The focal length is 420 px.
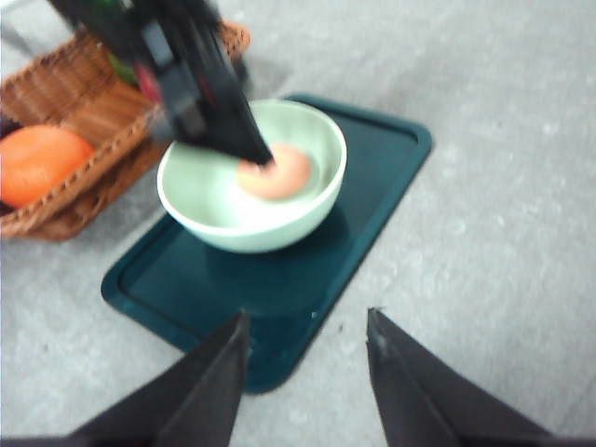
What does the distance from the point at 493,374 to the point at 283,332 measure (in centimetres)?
12.9

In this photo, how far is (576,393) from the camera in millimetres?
237

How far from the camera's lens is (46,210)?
11.47 inches

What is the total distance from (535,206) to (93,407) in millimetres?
336

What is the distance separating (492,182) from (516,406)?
171 millimetres

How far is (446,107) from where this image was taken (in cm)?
40.0

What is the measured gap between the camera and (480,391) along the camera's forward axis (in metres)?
0.08

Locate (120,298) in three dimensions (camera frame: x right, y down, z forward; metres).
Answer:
(-0.135, 0.055, 0.308)

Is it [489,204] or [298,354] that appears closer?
[298,354]

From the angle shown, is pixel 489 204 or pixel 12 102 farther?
pixel 12 102

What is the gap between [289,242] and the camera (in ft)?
0.95

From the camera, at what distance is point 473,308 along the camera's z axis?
0.28 meters

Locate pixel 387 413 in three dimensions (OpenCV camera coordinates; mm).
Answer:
(20, 46, 102)

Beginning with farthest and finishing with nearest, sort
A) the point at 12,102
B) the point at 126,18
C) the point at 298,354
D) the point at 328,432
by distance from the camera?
the point at 12,102 > the point at 298,354 > the point at 328,432 > the point at 126,18

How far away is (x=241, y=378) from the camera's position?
11.2 cm

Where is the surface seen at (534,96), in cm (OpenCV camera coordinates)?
(21.2, -11.7, 39.4)

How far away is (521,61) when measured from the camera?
427 mm

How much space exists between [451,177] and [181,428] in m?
0.32

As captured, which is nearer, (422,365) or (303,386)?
(422,365)

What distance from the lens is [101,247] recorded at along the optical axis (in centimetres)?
34.8

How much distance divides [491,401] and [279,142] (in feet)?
0.96

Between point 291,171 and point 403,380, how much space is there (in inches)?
9.63

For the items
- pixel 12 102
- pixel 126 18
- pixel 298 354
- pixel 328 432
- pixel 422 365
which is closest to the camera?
pixel 422 365
